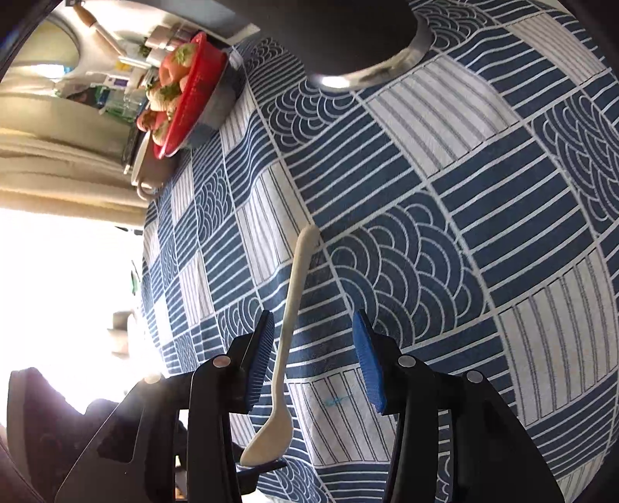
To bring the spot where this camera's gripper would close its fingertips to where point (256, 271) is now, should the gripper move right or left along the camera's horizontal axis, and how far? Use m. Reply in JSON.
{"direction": "left", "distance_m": 0.043}

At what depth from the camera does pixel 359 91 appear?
13.8 cm

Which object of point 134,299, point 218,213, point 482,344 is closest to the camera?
point 482,344

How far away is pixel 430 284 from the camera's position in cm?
10.8

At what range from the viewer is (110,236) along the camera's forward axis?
1.663m

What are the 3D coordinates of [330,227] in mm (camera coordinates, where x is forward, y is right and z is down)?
(147, 14, -19)

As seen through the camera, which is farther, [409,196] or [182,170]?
[182,170]

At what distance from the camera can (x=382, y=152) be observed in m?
0.127

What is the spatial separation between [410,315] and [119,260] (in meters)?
2.602

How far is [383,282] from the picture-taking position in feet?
0.406

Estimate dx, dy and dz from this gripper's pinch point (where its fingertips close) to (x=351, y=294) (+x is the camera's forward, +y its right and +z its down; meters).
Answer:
(0.006, 0.023, -0.015)

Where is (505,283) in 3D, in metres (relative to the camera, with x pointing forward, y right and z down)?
(0.083, 0.093, 0.012)

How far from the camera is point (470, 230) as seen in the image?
3.79 inches

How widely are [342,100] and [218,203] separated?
0.159 metres

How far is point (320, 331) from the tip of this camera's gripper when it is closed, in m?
0.020

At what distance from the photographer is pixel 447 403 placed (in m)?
0.062

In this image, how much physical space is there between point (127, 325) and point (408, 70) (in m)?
3.105

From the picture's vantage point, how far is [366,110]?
13.4cm

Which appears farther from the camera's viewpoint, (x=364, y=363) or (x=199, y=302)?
(x=199, y=302)

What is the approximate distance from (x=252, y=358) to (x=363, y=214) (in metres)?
0.097

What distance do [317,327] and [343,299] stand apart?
2.7cm

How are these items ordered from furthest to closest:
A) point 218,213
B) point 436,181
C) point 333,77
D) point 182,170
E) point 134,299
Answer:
point 134,299 > point 182,170 > point 218,213 > point 333,77 > point 436,181

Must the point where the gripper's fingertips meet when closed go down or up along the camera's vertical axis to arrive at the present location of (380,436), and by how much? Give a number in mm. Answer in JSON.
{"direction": "down", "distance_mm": 74}

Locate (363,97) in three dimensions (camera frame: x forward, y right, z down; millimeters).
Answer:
(136, 38, -112)

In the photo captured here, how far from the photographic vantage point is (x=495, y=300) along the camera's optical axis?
0.086 meters

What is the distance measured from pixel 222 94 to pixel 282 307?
237 millimetres

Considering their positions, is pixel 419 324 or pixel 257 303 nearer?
pixel 419 324
